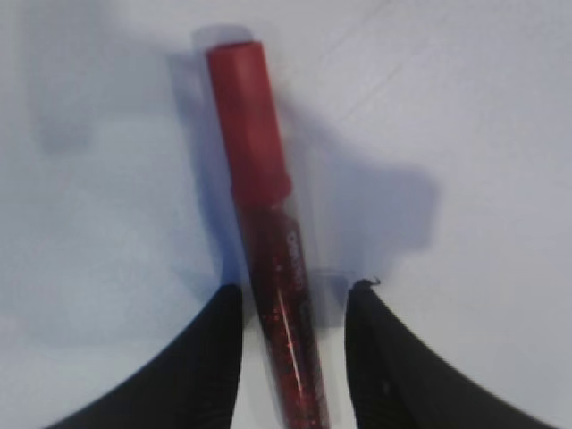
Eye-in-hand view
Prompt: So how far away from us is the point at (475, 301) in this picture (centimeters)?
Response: 13.1 cm.

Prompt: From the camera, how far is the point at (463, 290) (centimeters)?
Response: 12.8 cm.

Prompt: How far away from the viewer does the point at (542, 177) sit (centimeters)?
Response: 11.5 cm.

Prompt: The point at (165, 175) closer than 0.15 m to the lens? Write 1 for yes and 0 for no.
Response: 1

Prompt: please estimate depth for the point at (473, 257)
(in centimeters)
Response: 12.4 cm.

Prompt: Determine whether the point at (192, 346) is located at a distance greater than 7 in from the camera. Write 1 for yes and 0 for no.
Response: 0

